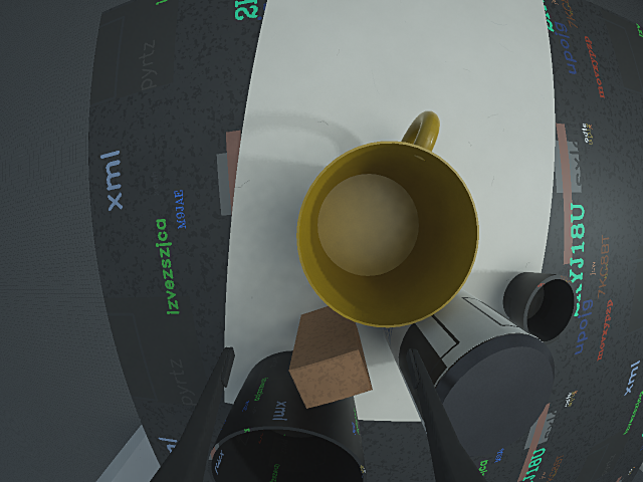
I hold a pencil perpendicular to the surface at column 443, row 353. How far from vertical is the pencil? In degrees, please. 90 degrees
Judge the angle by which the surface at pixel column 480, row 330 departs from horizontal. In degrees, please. 90 degrees
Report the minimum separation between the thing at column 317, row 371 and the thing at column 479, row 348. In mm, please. 18 mm
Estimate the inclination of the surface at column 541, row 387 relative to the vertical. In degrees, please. 90 degrees
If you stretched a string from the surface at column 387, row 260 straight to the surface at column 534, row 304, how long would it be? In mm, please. 139 mm
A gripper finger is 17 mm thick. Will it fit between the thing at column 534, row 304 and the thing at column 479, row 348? yes
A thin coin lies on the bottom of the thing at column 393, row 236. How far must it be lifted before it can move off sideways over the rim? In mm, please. 78 mm
